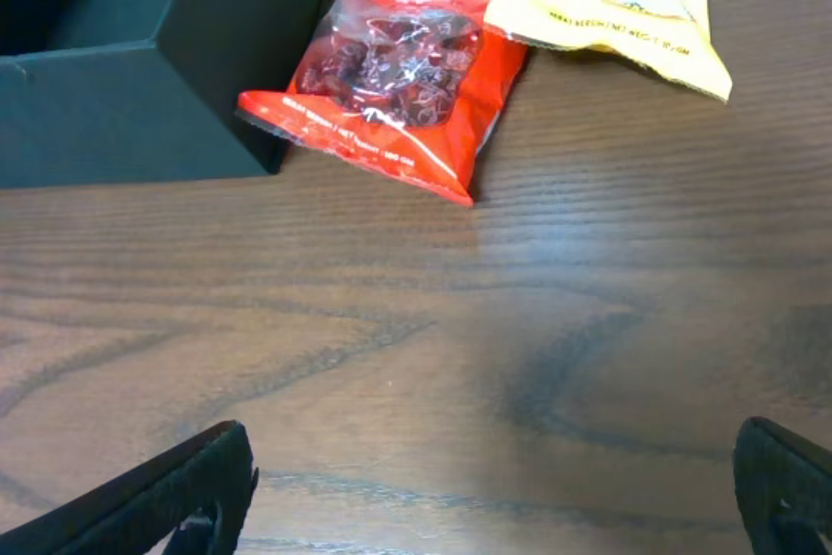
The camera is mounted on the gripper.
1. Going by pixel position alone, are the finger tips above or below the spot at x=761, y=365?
Below
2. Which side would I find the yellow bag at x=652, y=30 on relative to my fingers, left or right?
Right
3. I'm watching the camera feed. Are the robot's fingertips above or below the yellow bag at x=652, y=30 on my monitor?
Below
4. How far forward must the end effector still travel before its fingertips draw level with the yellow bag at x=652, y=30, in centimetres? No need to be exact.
16 centimetres
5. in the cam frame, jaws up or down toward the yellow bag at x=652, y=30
Up
